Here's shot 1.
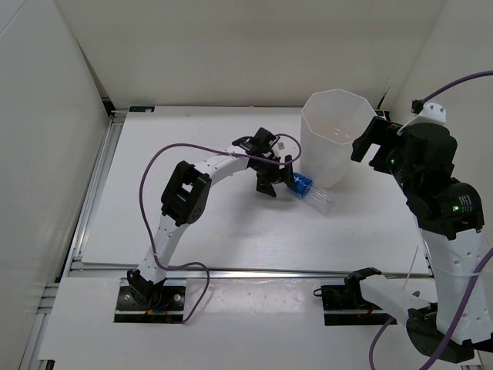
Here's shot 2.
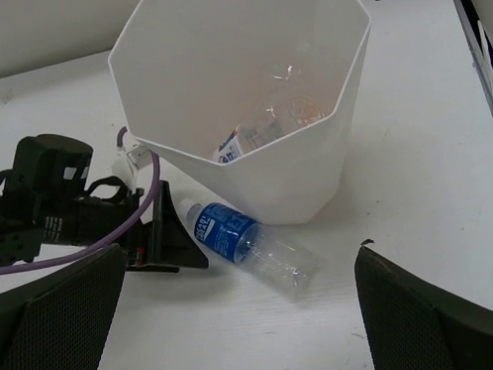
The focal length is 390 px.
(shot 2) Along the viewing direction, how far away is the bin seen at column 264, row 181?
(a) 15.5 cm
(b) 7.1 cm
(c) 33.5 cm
c
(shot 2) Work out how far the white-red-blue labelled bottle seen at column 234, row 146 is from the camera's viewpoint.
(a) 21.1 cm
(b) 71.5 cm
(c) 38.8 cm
c
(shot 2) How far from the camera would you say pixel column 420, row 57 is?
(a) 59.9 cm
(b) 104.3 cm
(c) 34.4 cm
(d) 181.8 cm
a
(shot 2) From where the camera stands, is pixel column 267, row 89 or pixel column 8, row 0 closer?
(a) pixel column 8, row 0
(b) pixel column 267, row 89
b
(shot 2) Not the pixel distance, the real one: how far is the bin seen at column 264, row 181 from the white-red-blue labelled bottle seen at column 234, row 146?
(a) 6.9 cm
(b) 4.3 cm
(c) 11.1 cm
a
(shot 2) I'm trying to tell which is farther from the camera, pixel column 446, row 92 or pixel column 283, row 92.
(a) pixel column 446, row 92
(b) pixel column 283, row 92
a
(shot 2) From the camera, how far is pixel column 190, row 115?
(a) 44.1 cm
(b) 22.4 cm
a
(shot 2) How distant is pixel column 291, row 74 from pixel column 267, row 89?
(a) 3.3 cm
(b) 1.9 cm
a
